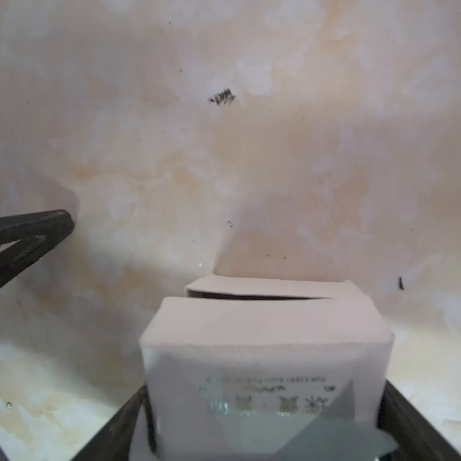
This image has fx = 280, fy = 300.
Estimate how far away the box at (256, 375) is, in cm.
8.1
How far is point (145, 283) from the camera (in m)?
0.151
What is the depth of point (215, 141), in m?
0.142
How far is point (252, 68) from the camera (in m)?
0.138
